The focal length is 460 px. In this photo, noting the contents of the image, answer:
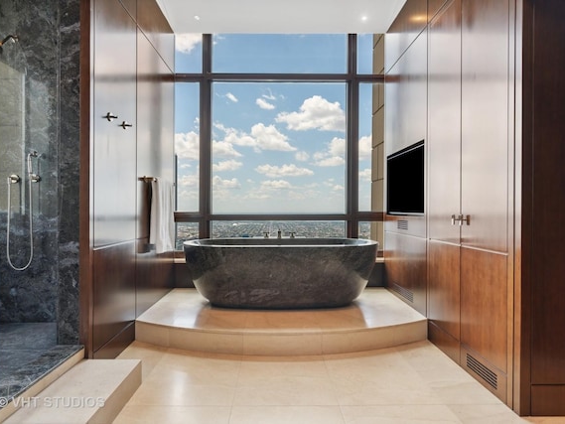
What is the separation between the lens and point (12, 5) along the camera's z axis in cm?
307

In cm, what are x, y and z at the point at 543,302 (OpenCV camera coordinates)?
(125, 43, 218)

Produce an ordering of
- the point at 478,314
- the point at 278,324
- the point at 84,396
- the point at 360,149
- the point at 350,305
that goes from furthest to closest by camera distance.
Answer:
1. the point at 360,149
2. the point at 350,305
3. the point at 278,324
4. the point at 478,314
5. the point at 84,396

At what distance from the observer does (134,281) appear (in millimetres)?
3500

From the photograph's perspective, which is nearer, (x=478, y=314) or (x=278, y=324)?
(x=478, y=314)

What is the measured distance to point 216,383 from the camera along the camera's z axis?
264cm

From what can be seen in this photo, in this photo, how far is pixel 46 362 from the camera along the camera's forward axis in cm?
238

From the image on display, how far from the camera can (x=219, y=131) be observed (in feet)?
16.9

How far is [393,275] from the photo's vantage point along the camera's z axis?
15.0 ft

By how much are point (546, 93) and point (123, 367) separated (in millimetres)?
2580

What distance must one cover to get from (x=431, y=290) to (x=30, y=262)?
9.51 ft

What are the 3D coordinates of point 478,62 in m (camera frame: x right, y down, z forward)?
(1.13, -0.86, 2.63)

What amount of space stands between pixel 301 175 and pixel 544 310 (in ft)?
10.9

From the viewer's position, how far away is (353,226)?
16.8 ft

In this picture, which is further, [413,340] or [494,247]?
[413,340]

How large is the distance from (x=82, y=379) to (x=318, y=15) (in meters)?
3.72

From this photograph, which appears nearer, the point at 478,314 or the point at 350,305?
the point at 478,314

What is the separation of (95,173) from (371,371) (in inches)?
82.3

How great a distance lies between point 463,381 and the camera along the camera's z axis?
2.65m

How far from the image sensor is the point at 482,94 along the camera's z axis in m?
2.58

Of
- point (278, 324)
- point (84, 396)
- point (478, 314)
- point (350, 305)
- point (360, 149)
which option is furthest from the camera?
point (360, 149)

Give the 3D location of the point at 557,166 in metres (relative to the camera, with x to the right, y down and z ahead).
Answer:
(1.31, -0.22, 2.18)

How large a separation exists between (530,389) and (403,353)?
1.05 metres
